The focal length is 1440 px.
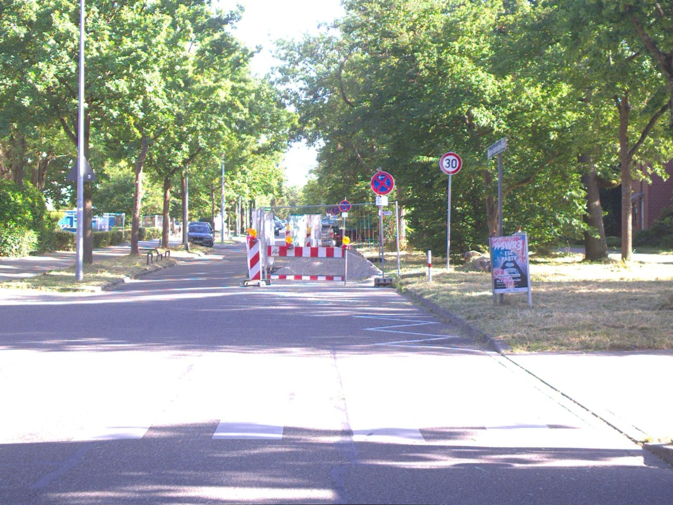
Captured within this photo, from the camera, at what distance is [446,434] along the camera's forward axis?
10503 millimetres

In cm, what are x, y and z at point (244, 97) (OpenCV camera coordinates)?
(-378, -635, 5927)

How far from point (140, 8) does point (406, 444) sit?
37.1 metres

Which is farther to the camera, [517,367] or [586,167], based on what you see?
[586,167]

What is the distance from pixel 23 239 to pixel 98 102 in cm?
1704

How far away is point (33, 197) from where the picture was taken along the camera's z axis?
200 feet

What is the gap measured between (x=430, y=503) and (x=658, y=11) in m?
12.9

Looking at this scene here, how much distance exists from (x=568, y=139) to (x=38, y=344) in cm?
2798

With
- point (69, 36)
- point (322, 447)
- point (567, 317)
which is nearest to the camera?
point (322, 447)

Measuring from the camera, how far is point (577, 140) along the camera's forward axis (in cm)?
4513

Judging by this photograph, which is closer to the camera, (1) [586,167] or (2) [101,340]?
(2) [101,340]

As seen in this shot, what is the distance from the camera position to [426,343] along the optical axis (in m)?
18.2

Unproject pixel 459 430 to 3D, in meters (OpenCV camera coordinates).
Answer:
(0.92, 1.32, 10.75)

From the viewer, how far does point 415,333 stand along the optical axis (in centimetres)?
2014

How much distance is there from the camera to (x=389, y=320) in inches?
901

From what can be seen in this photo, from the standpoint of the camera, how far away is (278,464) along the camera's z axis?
9.05 metres

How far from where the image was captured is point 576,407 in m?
12.2

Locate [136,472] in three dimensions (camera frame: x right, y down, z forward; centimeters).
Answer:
(-122, 133, 877)

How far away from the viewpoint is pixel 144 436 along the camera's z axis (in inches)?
403

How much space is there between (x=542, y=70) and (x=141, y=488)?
109 feet

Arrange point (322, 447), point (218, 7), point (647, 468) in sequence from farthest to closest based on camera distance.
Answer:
1. point (218, 7)
2. point (322, 447)
3. point (647, 468)

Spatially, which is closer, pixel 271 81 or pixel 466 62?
pixel 466 62

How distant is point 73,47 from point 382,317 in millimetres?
21403
